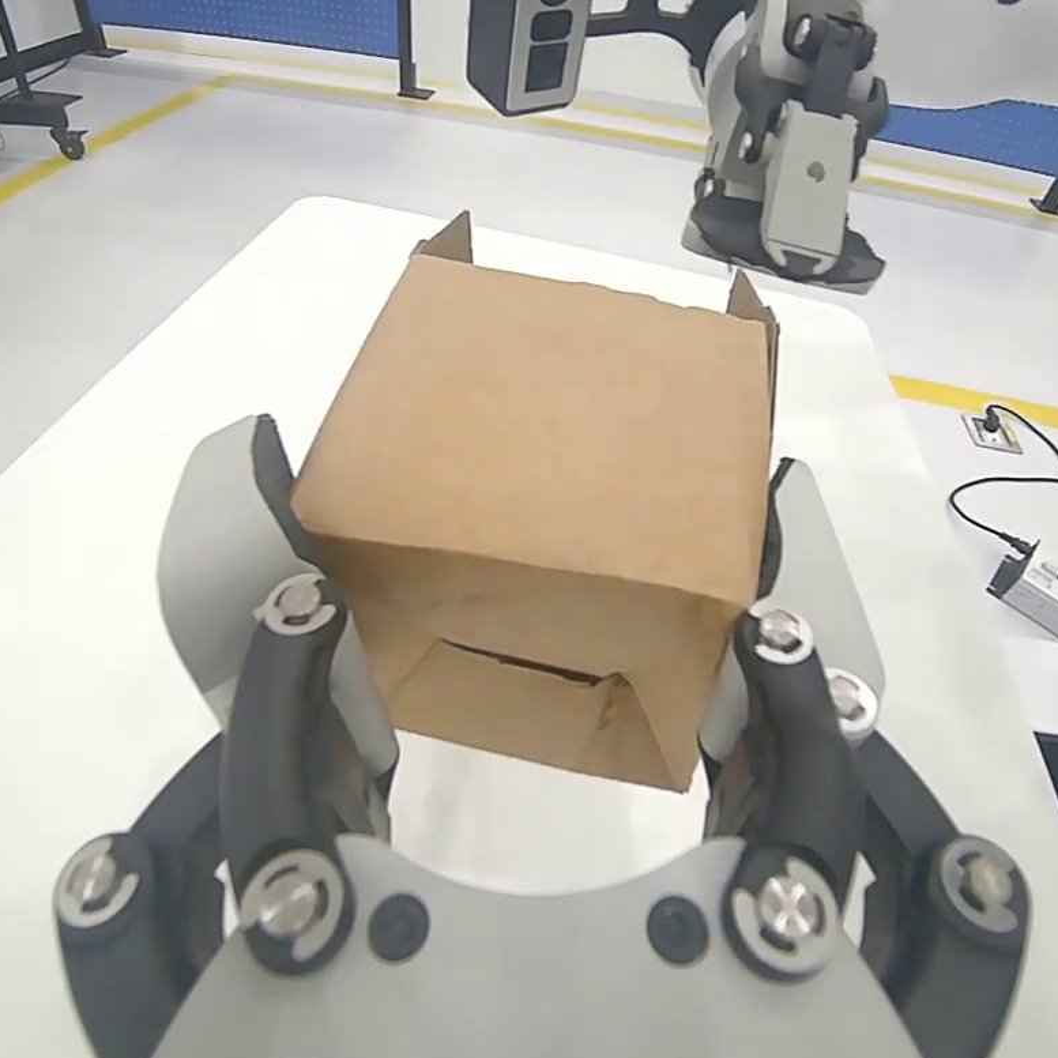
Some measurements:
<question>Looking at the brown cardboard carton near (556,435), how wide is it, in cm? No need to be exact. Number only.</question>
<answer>8</answer>
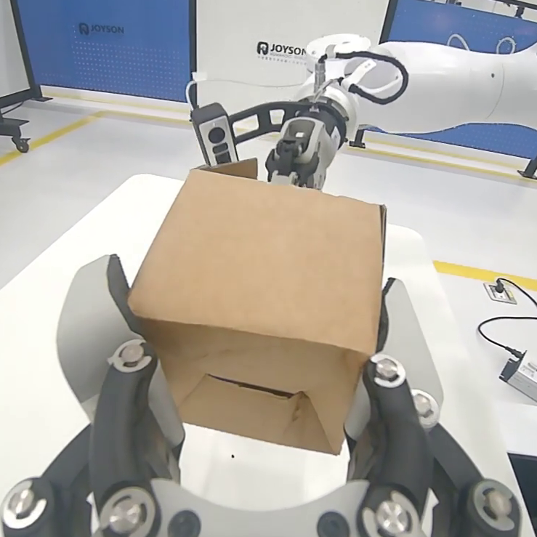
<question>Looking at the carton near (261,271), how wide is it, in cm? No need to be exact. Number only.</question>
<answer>7</answer>
